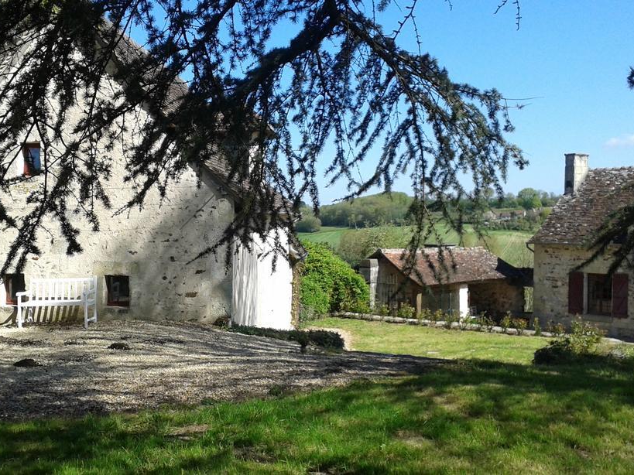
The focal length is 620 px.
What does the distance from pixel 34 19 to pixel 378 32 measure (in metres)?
2.56

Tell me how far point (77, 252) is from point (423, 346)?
42.8 feet

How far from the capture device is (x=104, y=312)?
1227 cm

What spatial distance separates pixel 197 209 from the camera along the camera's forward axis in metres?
12.1

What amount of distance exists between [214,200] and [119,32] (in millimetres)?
7024

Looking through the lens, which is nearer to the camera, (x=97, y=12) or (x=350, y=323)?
(x=97, y=12)

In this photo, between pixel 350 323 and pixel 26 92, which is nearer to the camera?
pixel 26 92

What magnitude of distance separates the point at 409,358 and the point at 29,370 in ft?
16.9

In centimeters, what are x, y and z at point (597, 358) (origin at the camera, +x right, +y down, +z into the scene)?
(428, 185, 965)

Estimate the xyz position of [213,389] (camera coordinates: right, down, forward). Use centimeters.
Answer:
(-108, 159, 639)

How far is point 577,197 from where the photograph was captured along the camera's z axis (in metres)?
23.7

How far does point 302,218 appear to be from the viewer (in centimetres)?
540

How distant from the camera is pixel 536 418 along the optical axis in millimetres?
5242

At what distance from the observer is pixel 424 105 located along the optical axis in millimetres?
4726

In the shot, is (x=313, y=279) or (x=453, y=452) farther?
(x=313, y=279)

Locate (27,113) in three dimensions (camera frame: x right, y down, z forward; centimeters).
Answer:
(-209, -90, 435)

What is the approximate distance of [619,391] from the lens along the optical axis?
6.23 meters

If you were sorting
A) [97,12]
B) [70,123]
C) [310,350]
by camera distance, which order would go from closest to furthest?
1. [97,12]
2. [310,350]
3. [70,123]

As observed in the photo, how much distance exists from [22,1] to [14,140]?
1.01 metres

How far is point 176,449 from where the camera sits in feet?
14.3

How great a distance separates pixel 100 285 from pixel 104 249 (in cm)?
73

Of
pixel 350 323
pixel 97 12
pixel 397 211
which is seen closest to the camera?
pixel 97 12

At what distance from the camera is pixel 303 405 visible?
18.2 ft
